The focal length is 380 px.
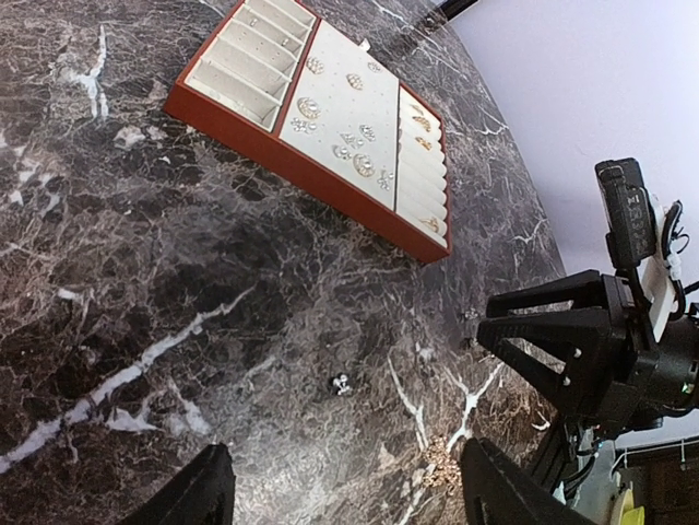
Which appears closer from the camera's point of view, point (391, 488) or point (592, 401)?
point (592, 401)

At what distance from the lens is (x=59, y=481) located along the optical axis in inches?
3.77

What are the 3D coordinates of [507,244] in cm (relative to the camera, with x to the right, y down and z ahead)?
(19.4, -2.3, 40.7)

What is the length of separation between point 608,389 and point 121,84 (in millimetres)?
302

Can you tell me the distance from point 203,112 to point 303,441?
6.82 inches

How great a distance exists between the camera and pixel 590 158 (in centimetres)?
55.4

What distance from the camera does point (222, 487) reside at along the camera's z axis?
7.8 cm

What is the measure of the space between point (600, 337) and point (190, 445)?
0.660ft

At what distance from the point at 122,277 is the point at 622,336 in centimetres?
23.9

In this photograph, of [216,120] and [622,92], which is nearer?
[216,120]

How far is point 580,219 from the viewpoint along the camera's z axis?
0.59 meters

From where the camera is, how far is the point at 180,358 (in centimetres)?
14.6

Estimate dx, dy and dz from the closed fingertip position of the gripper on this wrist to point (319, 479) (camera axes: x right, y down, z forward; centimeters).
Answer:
(-1.3, 5.5, 7.6)

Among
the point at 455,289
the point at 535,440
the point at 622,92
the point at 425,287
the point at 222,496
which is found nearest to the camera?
the point at 222,496

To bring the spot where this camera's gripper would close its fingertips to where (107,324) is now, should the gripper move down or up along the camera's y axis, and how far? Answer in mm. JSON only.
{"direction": "up", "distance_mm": 30}

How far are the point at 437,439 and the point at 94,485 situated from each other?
0.21 m

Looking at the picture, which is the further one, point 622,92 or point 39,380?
point 622,92

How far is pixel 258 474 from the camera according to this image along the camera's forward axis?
0.493 ft

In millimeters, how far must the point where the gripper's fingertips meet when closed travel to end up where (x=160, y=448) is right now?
86

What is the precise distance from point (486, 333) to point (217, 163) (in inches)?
7.12

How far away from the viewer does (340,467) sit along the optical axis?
179mm

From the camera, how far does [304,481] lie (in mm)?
163

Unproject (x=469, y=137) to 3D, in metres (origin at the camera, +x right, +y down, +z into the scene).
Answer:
(0.161, -0.159, 0.433)

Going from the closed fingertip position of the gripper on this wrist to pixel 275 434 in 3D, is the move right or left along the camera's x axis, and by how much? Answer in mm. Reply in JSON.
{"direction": "left", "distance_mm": 33}

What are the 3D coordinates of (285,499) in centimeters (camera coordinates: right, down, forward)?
(-2.6, 11.2, 15.4)

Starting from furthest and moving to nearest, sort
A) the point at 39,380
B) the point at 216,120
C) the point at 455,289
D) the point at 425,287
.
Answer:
1. the point at 455,289
2. the point at 425,287
3. the point at 216,120
4. the point at 39,380

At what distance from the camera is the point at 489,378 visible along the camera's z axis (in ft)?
0.98
